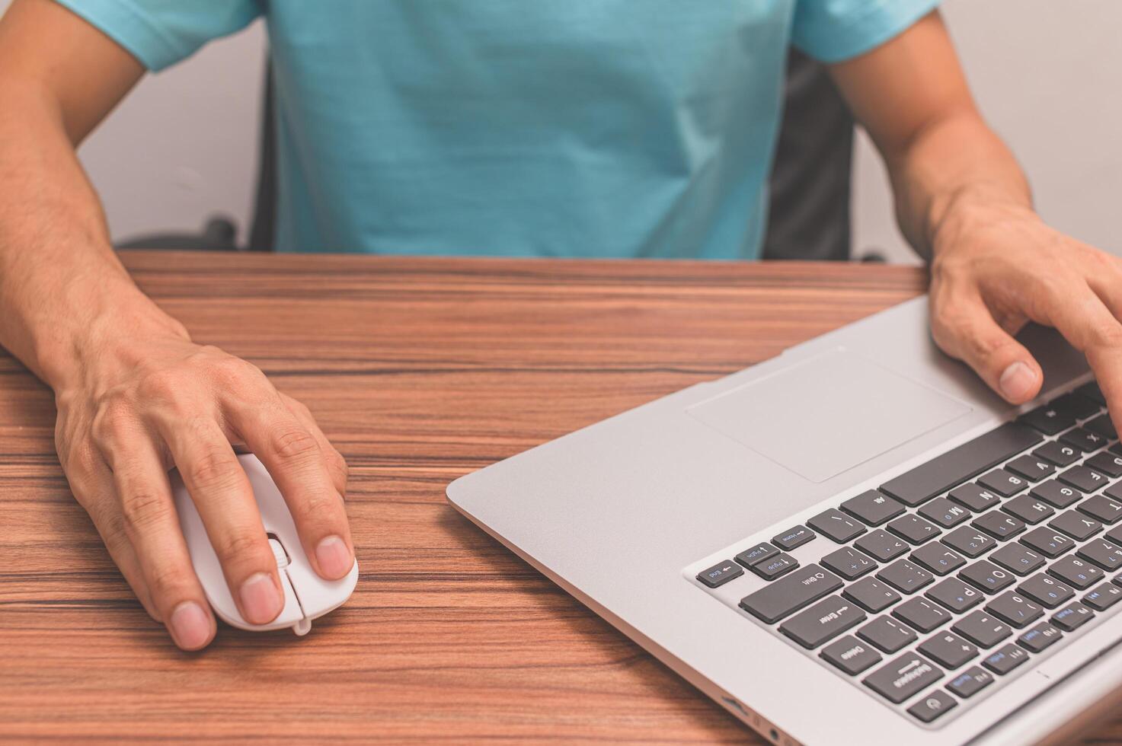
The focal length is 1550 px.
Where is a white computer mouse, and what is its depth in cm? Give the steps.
Location: (285, 551)
Endpoints: (171, 475), (323, 613)
Apparent size = √((323 − 171)² + (613 − 475)²) = 205 px
Physical size ≈ 9.0 cm
Depth = focal length × physical size / apparent size = 1550 × 9.0 / 205 = 68.0 cm
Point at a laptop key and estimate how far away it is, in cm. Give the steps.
Location: (960, 463)
Endpoints: (890, 496), (1036, 431)
Apparent size = √((1036 − 890)² + (496 − 431)²) = 160 px
Physical size ≈ 7.9 cm
Depth = focal length × physical size / apparent size = 1550 × 7.9 / 160 = 76.5 cm
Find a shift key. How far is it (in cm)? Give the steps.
Location: (790, 594)
Endpoints: (745, 610), (836, 575)
Apparent size = √((836 − 745)² + (610 − 575)²) = 97 px
Physical size ≈ 4.2 cm
Depth = focal length × physical size / apparent size = 1550 × 4.2 / 97 = 67.1 cm
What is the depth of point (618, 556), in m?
0.701
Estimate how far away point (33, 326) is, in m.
0.850
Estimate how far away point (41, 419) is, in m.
0.833
